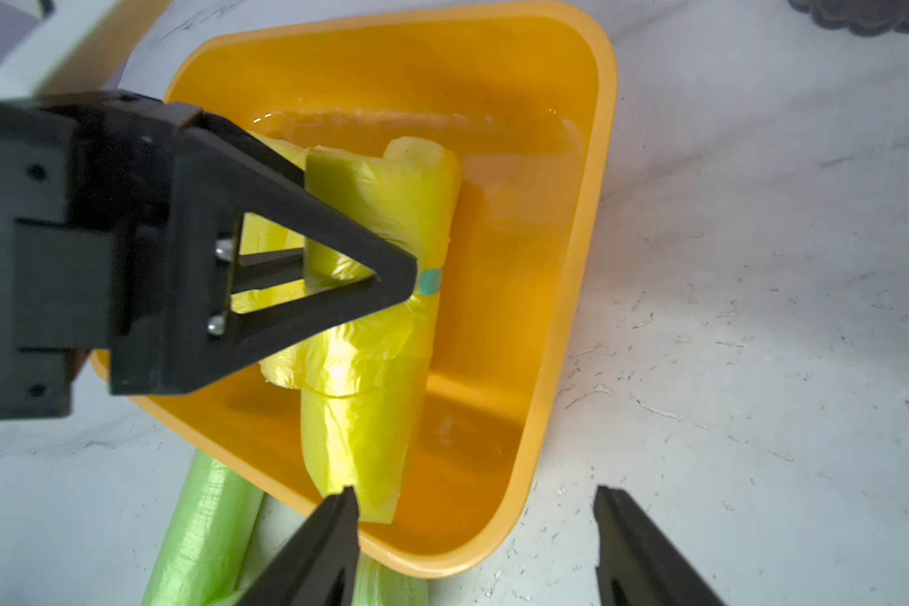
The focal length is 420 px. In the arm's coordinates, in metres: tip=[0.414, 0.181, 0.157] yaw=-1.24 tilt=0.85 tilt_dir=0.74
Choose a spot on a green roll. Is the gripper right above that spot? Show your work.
Green roll: pixel (200, 559)
Spot straight below the gripper: (585, 460)
Offset right in the image ≈ -0.231 m
Offset up in the image ≈ -0.061 m
Image right, in the arm's axes = (cos(yaw), sin(yaw)) = (cos(-1.24), sin(-1.24)) = (0.325, -0.946)
Image up, in the arm's axes = (-sin(yaw), cos(yaw)) = (0.946, 0.325)
Move = offset right × image right + offset up × image up = -0.231 × (0.325, -0.946) + (-0.061) × (0.946, 0.325) = (-0.133, 0.199) m
New position = tip + move = (0.414, 0.181) + (-0.133, 0.199) = (0.281, 0.380) m
Distance to move = √((-0.133)² + 0.199²) = 0.239 m
Lined up (within 0.02 m)? 0.239 ≥ 0.02, so no
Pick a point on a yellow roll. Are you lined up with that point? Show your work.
Yellow roll: pixel (397, 194)
Spot straight below the gripper: (585, 460)
Offset right in the image ≈ -0.044 m
Offset up in the image ≈ 0.097 m
Image right, in the arm's axes = (cos(yaw), sin(yaw)) = (cos(-1.24), sin(-1.24)) = (0.325, -0.946)
Image up, in the arm's axes = (-sin(yaw), cos(yaw)) = (0.946, 0.325)
Move = offset right × image right + offset up × image up = -0.044 × (0.325, -0.946) + 0.097 × (0.946, 0.325) = (0.077, 0.073) m
New position = tip + move = (0.414, 0.181) + (0.077, 0.073) = (0.491, 0.254) m
Distance to move = √(0.077² + 0.073²) = 0.106 m
Lined up (within 0.02 m)? 0.106 ≥ 0.02, so no
